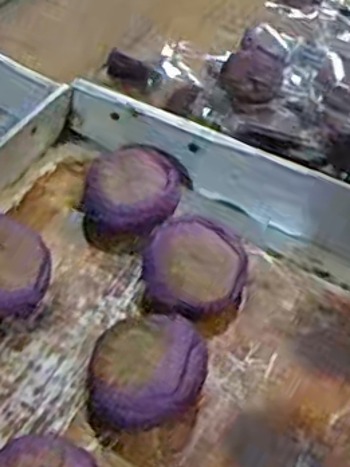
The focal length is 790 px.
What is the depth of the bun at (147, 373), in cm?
55.5
